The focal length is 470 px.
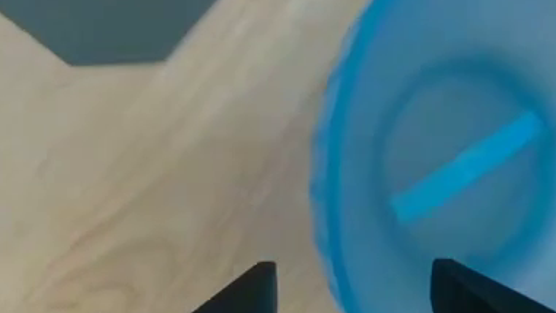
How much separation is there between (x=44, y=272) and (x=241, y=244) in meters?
0.065

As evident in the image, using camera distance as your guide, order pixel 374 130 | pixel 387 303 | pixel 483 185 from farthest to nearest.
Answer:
pixel 483 185
pixel 374 130
pixel 387 303

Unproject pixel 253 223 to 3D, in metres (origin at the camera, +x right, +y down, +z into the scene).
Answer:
(-0.009, 0.025, 0.173)

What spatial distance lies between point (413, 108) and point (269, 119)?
5.6 centimetres

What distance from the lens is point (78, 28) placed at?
0.158m

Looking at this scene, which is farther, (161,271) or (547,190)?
(547,190)

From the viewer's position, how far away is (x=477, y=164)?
0.192 metres

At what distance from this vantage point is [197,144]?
168mm

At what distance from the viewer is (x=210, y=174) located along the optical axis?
169mm

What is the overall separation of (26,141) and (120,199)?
0.033 meters

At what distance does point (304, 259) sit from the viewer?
0.178 meters

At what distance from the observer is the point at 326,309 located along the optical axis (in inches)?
7.11

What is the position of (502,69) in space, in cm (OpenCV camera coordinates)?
(8.7, -3.3, 17.9)

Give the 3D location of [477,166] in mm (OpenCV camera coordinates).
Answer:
(83, 4, 192)

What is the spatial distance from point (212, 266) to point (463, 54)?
120mm

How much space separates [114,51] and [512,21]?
137 millimetres

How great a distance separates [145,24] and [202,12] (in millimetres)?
19

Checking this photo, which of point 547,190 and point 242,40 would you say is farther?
point 547,190

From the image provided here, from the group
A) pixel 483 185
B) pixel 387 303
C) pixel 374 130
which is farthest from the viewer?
pixel 483 185

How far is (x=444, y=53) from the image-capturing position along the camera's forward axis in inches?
6.77

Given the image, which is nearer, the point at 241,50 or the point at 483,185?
the point at 241,50

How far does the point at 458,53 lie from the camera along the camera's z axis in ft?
0.569

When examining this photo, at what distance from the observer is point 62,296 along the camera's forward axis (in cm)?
15.7
